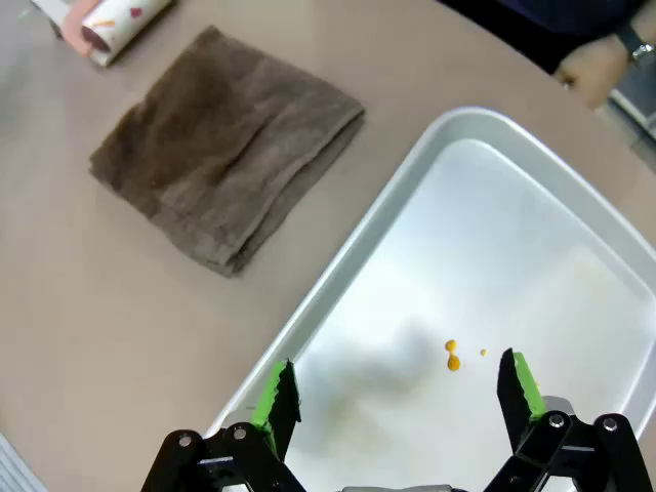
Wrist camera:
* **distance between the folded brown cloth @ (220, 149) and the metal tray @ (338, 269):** 12.1 cm.
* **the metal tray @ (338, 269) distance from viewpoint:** 22.7 cm.
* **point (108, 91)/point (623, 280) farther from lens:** Point (108, 91).
